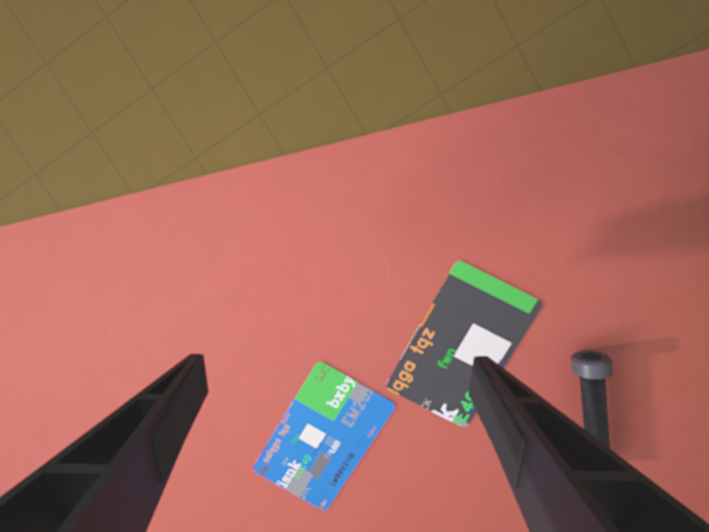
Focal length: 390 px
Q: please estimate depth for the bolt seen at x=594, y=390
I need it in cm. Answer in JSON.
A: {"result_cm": 21.4}
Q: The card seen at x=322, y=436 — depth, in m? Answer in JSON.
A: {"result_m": 0.234}
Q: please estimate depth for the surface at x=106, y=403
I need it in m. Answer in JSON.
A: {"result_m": 0.234}
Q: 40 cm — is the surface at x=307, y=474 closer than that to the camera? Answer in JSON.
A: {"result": true}
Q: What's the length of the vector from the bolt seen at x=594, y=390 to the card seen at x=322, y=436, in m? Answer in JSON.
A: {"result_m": 0.153}
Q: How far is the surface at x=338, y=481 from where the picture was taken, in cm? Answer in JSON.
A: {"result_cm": 23.9}
